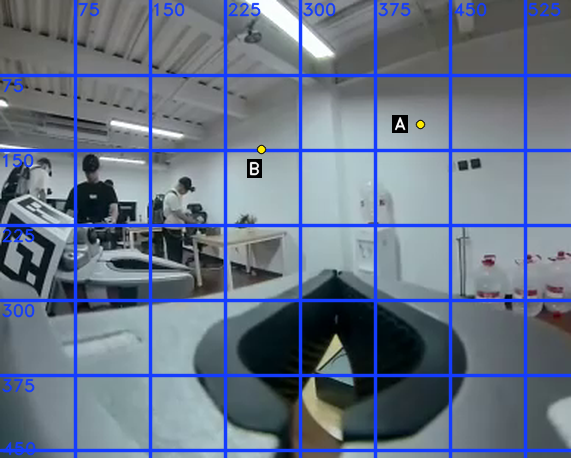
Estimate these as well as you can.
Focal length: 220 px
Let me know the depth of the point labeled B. About 3.16 m
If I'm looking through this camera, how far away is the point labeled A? About 1.63 m
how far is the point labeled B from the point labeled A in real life About 2.24 m
